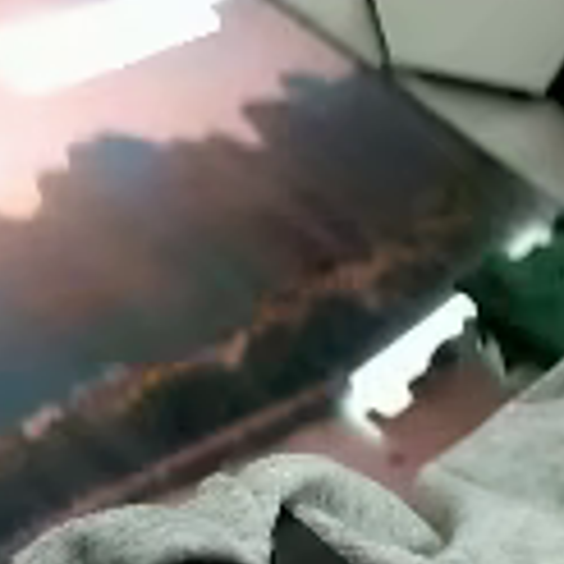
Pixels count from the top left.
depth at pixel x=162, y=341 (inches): 34.0
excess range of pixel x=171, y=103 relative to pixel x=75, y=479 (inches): 12.7
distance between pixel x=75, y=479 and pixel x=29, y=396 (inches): 3.0
